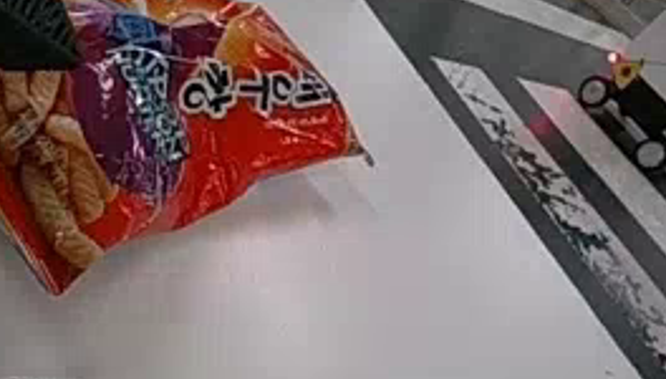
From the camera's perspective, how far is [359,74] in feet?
1.53

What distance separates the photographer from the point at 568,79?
3.75 m

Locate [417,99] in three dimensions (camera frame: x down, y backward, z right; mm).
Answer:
(-77, -490, 72)

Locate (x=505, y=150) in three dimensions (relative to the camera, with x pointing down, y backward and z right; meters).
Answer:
(-0.168, -2.490, 0.750)

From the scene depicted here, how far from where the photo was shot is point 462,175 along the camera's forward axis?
1.444 ft

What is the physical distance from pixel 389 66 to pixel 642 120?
3304mm

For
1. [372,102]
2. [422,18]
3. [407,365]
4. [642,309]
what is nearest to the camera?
[407,365]

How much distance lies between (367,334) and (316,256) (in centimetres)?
4.9

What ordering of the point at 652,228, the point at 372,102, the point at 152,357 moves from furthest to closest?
the point at 652,228
the point at 372,102
the point at 152,357

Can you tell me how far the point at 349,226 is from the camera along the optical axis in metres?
0.33

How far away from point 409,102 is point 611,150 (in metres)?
3.15

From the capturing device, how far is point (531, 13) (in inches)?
176.69

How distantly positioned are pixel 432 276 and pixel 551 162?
2.51 meters

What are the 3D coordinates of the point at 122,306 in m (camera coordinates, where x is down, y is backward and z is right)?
(0.048, -0.214, -0.086)

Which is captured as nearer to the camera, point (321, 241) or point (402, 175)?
point (321, 241)

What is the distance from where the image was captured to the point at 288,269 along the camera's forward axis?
276 millimetres

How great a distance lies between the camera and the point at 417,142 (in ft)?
1.43

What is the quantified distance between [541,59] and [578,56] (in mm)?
763

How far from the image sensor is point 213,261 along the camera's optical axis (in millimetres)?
254

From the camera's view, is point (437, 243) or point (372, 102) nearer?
point (437, 243)

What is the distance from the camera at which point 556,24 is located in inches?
185.40

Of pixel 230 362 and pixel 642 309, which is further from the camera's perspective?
pixel 642 309

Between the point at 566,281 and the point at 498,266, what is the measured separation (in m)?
0.07
